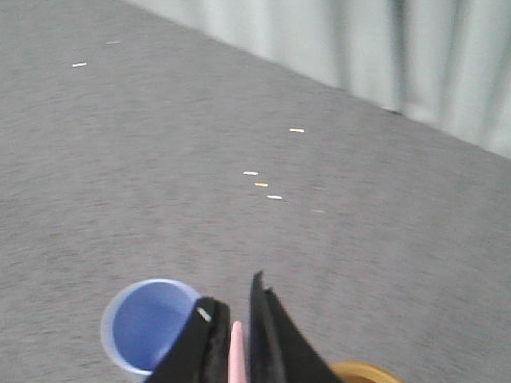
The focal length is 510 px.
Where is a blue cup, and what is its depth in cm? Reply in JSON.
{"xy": [146, 315], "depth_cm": 43.6}
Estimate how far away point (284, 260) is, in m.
0.55
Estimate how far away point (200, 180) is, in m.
0.63
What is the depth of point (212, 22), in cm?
78.7
